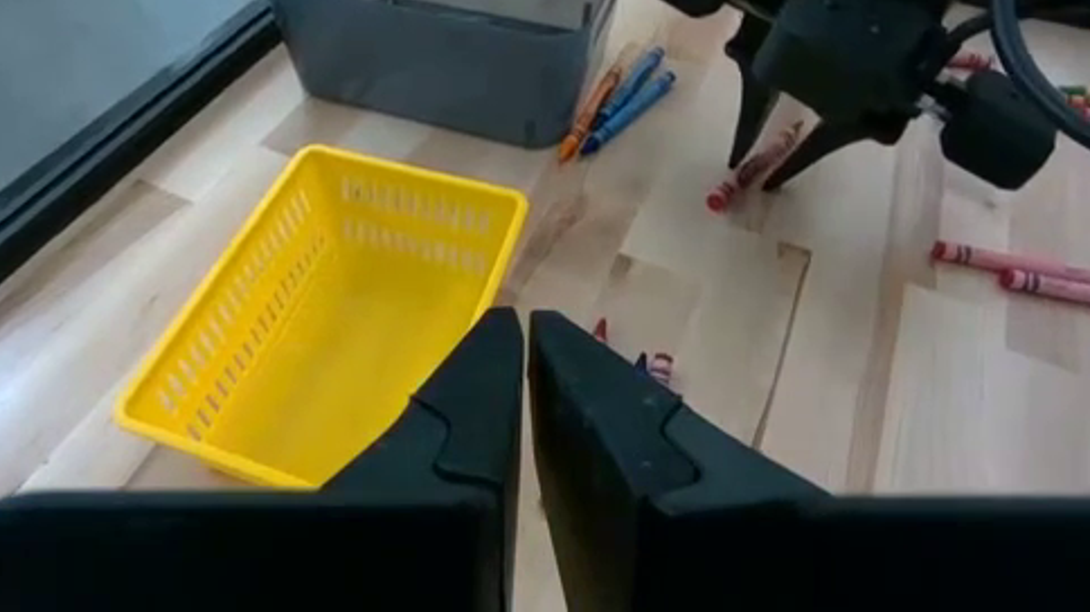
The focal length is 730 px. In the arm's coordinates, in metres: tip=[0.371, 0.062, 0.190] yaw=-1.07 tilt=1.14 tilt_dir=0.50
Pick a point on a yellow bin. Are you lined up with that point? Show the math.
Yellow bin: at (323, 316)
Going straight down, the gripper lands: below the picture
Gap right in the picture ≈ -0.078 m
Gap up in the picture ≈ 0.147 m
Picture right, in the arm's axes = (cos(yaw), sin(yaw)) = (cos(-1.07), sin(-1.07)) = (0.480, -0.877)
Picture up, in the arm's axes = (-sin(yaw), cos(yaw)) = (0.877, 0.480)
Move = gap right × picture right + gap up × picture up = -0.078 × (0.480, -0.877) + 0.147 × (0.877, 0.480) = (0.091, 0.139) m
New position = tip + move = (0.371, 0.062) + (0.091, 0.139) = (0.462, 0.201) m
Length of the move = √(0.091² + 0.139²) = 0.166 m
Lined up (within 0.02 m)? 0.166 ≥ 0.02, so no
